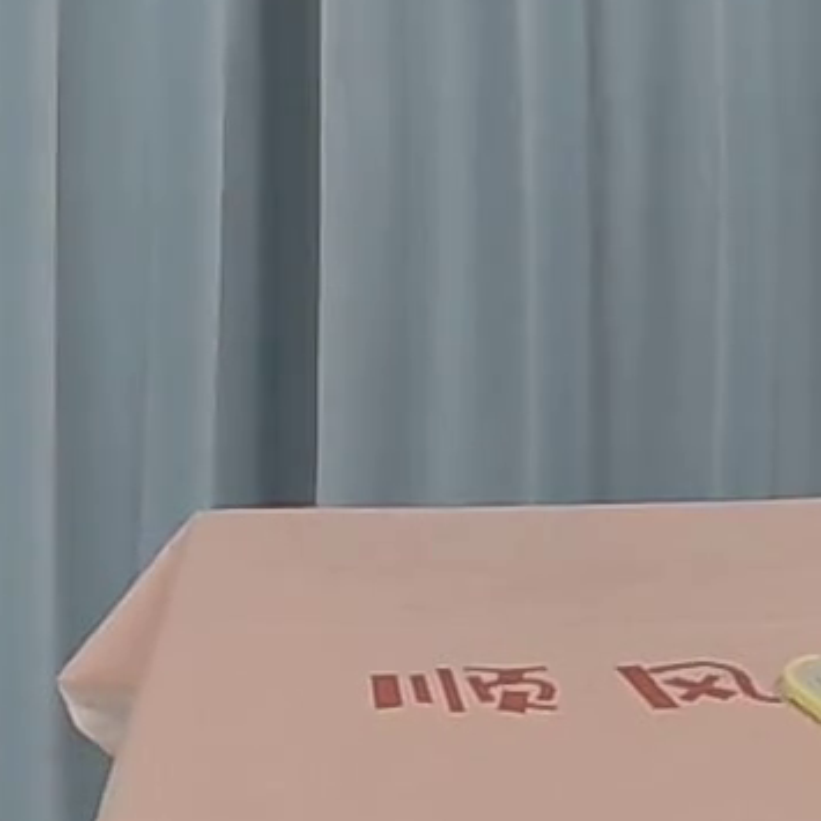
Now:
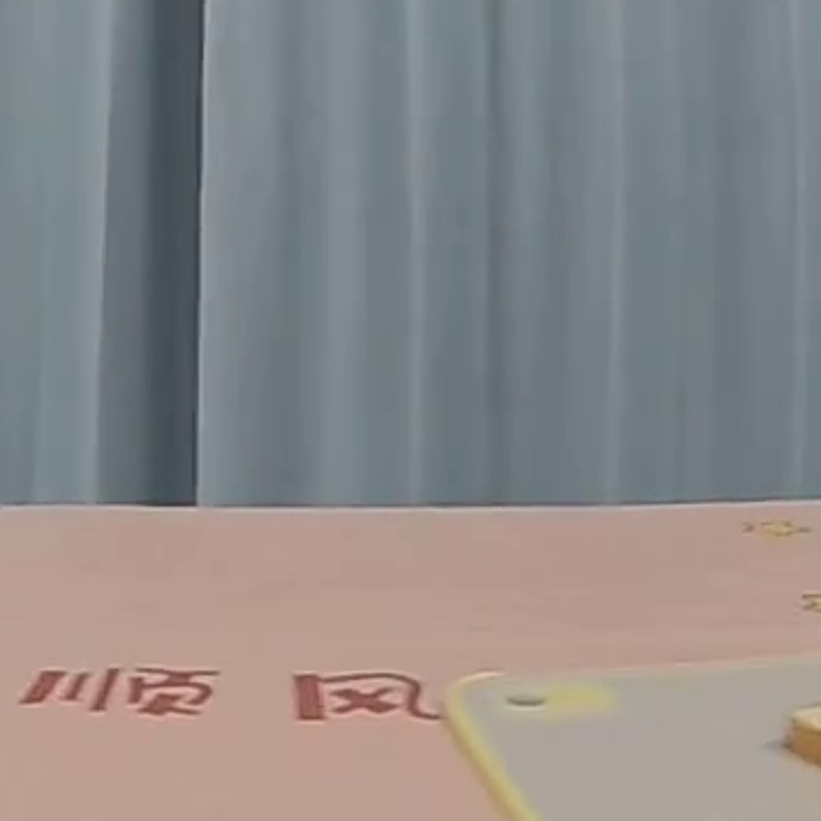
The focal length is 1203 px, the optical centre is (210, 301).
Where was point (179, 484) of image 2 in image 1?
[300, 487]
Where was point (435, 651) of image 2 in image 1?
[734, 638]
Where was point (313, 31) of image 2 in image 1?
[423, 34]
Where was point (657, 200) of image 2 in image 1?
[759, 201]
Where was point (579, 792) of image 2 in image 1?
out of view
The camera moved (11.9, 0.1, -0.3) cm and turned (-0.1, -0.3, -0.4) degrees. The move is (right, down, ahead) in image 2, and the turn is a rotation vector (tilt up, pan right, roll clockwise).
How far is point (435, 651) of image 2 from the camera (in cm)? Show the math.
In image 1: (734, 638)
Lens distortion: too large to triangulate
Depth ≈ 44.4 cm
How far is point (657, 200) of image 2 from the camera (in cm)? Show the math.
In image 1: (759, 201)
Lens distortion: too large to triangulate
Depth ≈ 117.2 cm
